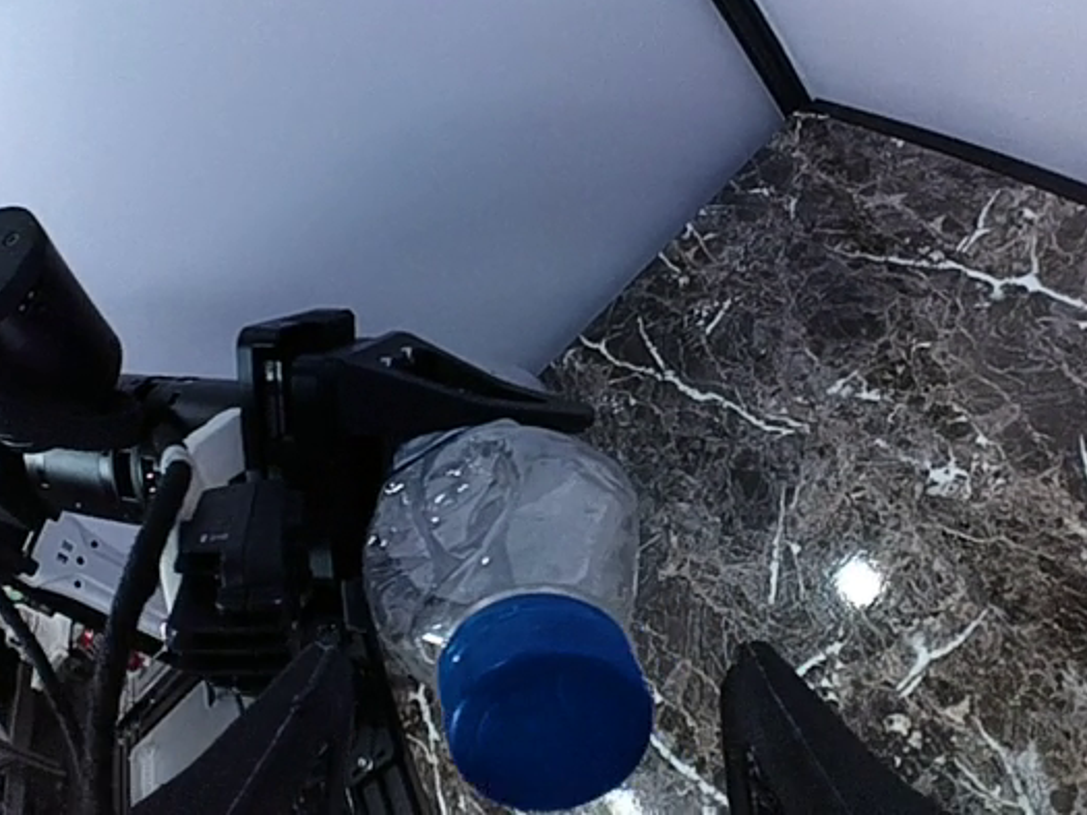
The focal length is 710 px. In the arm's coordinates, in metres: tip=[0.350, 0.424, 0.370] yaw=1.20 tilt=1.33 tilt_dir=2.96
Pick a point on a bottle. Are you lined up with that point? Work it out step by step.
Bottle: at (504, 536)
Where the gripper would land if it went straight down: (540, 679)
Gap right in the image ≈ -0.018 m
Gap up in the image ≈ 0.036 m
Image right, in the arm's axes = (cos(yaw), sin(yaw)) = (cos(1.20), sin(1.20)) = (0.362, 0.932)
Image up, in the arm's axes = (-sin(yaw), cos(yaw)) = (-0.932, 0.362)
Move = gap right × image right + gap up × image up = -0.018 × (0.362, 0.932) + 0.036 × (-0.932, 0.362) = (-0.040, -0.004) m
Goal = tip + move = (0.350, 0.424) + (-0.040, -0.004) = (0.310, 0.420) m
Distance to move = √((-0.040)² + (-0.004)²) = 0.040 m
Lined up (within 0.02 m)? 0.040 ≥ 0.02, so no
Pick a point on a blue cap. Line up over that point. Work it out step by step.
Blue cap: at (541, 681)
Where the gripper would land if it went straight down: (540, 679)
Gap right in the image ≈ 0.006 m
Gap up in the image ≈ -0.004 m
Image right, in the arm's axes = (cos(yaw), sin(yaw)) = (cos(1.20), sin(1.20)) = (0.362, 0.932)
Image up, in the arm's axes = (-sin(yaw), cos(yaw)) = (-0.932, 0.362)
Move = gap right × image right + gap up × image up = 0.006 × (0.362, 0.932) + (-0.004) × (-0.932, 0.362) = (0.006, 0.004) m
Goal = tip + move = (0.350, 0.424) + (0.006, 0.004) = (0.356, 0.428) m
Distance to move = √(0.006² + 0.004²) = 0.007 m
Lined up already (within 0.02 m)? 0.007 < 0.02, so yes
